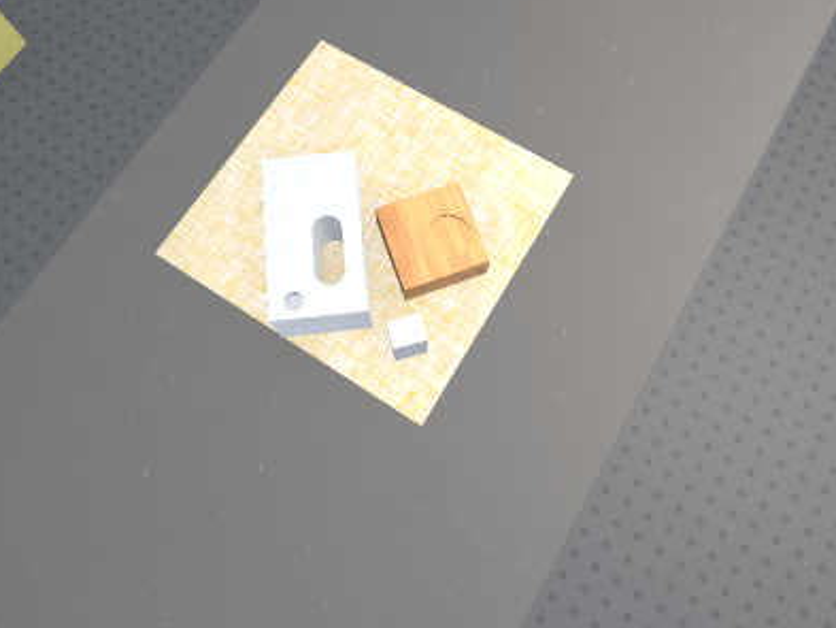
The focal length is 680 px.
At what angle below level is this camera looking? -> 76 deg.
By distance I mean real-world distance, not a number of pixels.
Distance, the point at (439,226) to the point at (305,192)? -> 5 inches.
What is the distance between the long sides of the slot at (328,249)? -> 1 inch.
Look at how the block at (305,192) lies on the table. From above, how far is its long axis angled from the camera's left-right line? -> 84 deg.
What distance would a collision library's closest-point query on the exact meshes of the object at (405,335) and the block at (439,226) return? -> 1 inch.
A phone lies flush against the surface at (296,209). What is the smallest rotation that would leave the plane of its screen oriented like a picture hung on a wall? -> 90 deg.
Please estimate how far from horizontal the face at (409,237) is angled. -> 0 deg.
